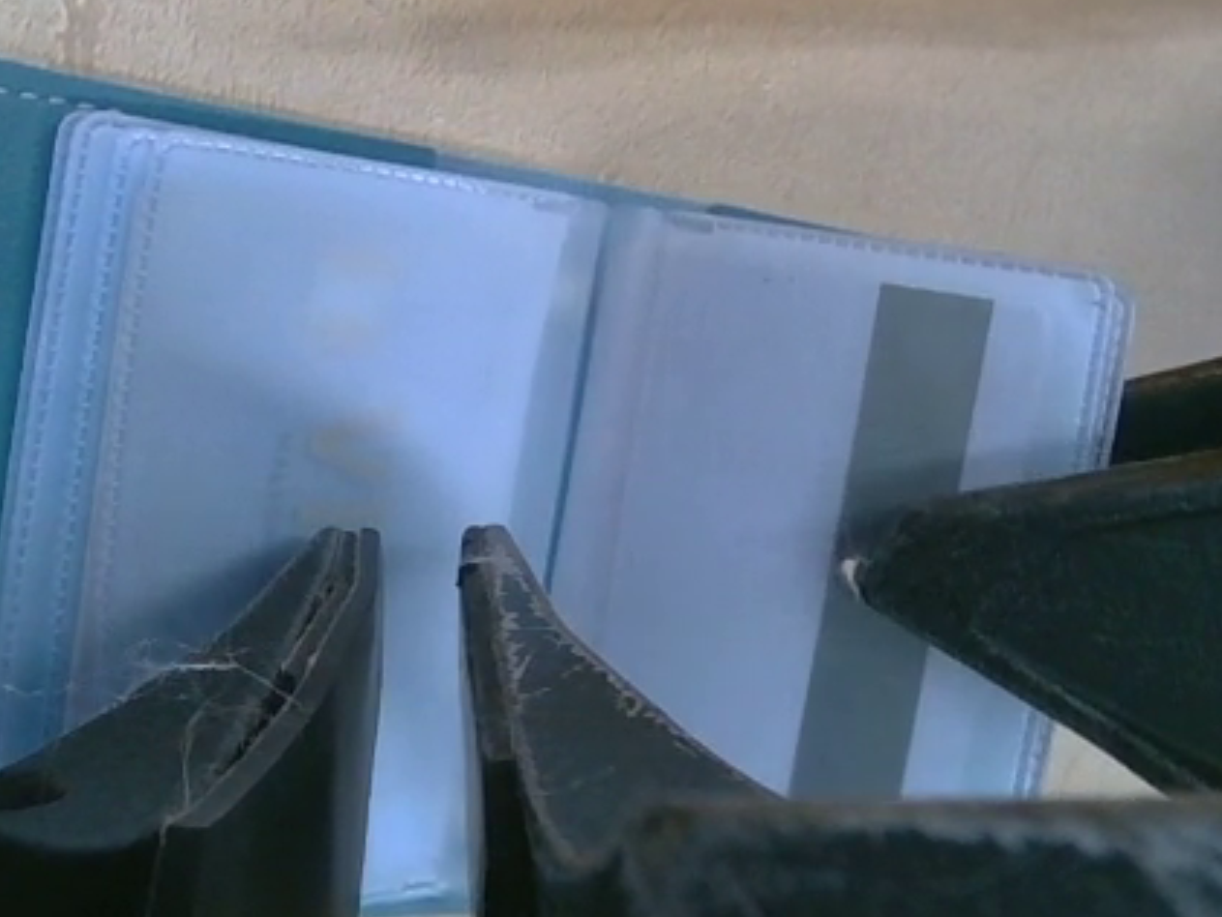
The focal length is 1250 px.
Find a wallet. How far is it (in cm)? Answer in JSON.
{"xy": [285, 329], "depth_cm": 14.6}
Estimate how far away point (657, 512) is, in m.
0.17
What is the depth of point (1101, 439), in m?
0.15
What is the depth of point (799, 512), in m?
0.17
